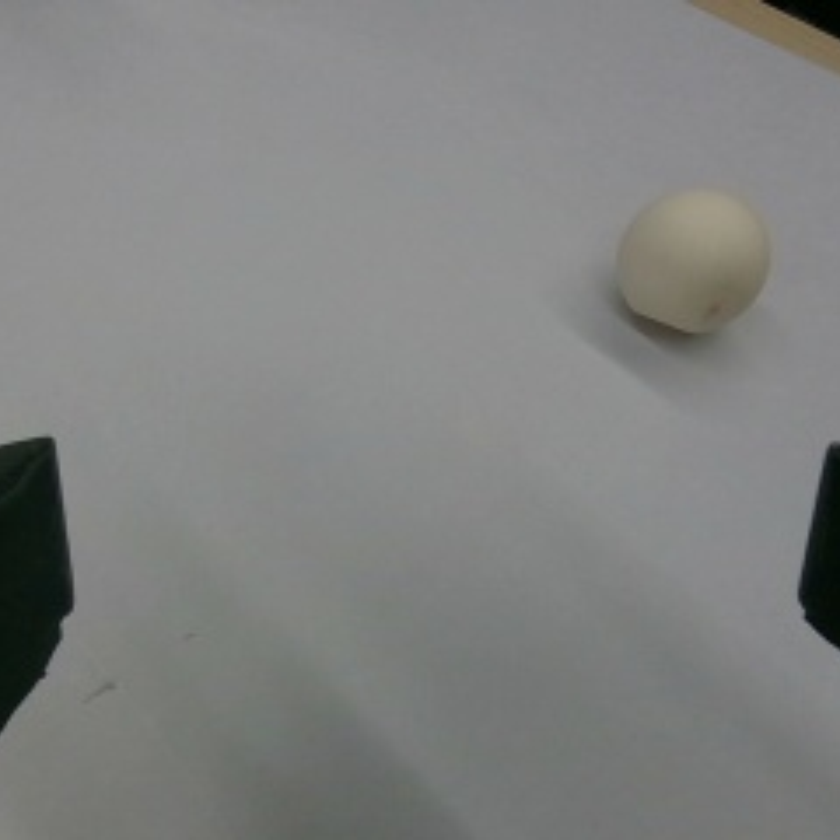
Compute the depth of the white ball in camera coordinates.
19.8 centimetres

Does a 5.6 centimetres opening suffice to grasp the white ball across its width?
Yes

